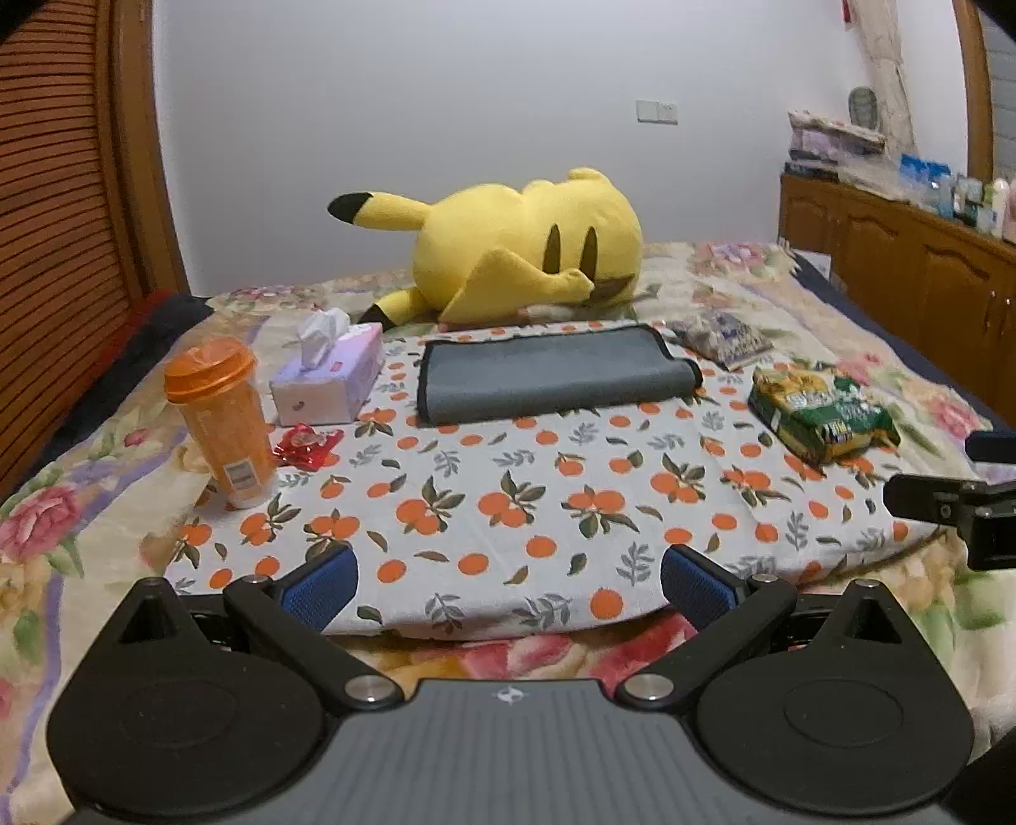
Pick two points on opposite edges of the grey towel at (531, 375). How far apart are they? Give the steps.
Actual size ~ 31.0 cm
Edge pixels: (419, 384), (695, 363)
Apparent size = sqrt((695 - 419)**2 + (384 - 363)**2) = 277 px
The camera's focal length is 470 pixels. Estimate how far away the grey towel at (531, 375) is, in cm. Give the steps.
Distance = focal length * actual size / apparent size = 470 * 31.0 / 277 = 52.6 cm
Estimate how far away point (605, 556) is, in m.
0.315
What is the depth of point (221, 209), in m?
1.487
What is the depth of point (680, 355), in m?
0.589
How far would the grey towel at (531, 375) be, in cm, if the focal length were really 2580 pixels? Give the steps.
Distance = focal length * actual size / apparent size = 2580 * 31.0 / 277 = 288.7 cm
